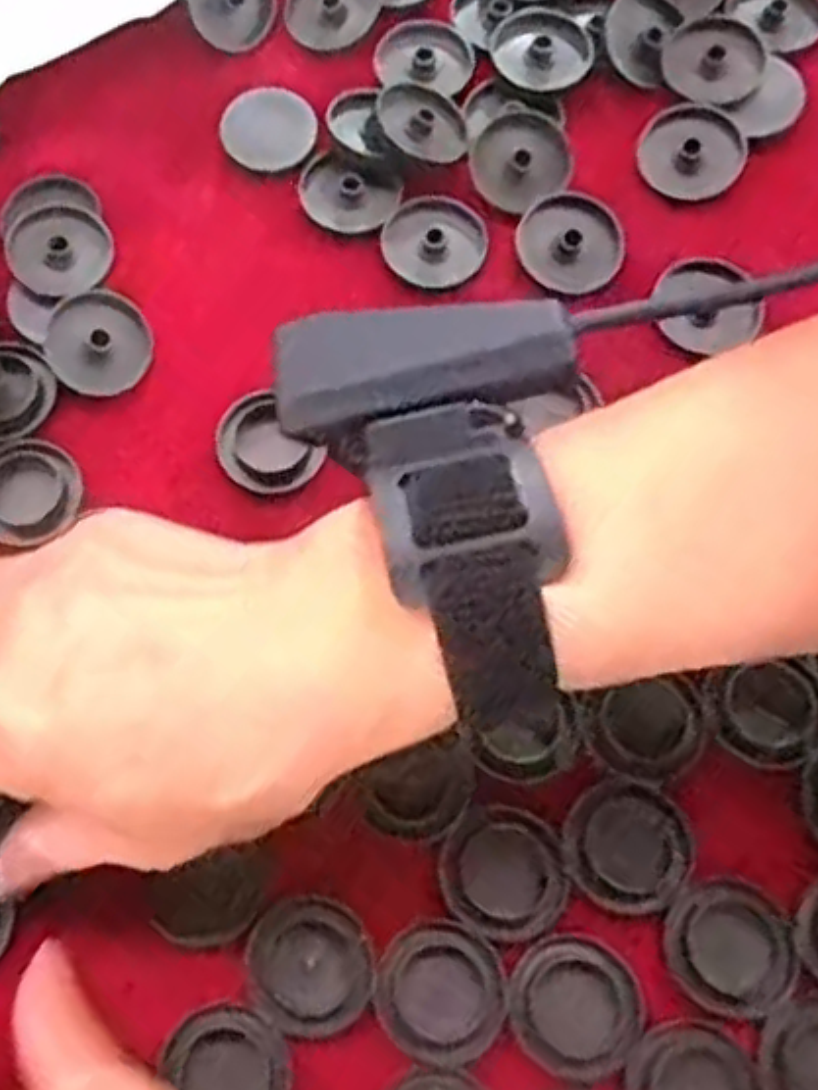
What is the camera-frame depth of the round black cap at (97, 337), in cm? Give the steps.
Edges: (41, 344), (153, 344)
Real size across the line of sight ≈ 3.5 cm
Apparent size = 153 - 41 = 112 px
Focal length ≈ 1120 px
Depth = focal length * real size / apparent size = 1120 * 3.5 / 112 = 35.0 cm
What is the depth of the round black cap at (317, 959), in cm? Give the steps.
Edges: (311, 896), (312, 1040)
Real size across the line of sight ≈ 3.7 cm
Apparent size = sqrt((312 - 311)^2 + (1040 - 896)^2) = 144 px
Depth = focal length * real size / apparent size = 1120 * 3.7 / 144 = 28.8 cm
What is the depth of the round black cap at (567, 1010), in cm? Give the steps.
Edges: (575, 936), (575, 1083)
Real size across the line of sight ≈ 3.7 cm
Apparent size = 1083 - 936 = 147 px
Depth = focal length * real size / apparent size = 1120 * 3.7 / 147 = 28.2 cm
